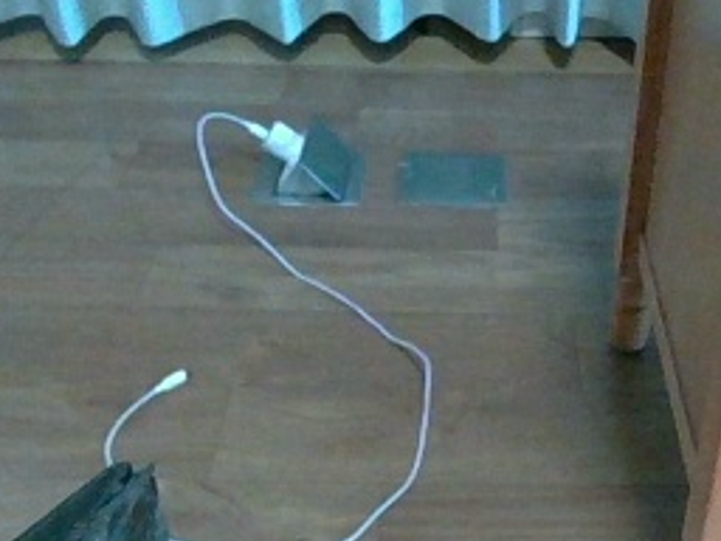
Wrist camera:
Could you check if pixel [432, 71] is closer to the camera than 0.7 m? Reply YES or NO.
NO
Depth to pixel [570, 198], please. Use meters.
1.2 m
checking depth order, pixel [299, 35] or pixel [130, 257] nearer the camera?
Pixel [130, 257]
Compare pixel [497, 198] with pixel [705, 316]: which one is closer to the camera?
Pixel [705, 316]
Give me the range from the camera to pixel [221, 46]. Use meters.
1.7 m
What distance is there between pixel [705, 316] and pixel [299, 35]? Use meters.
1.1 m
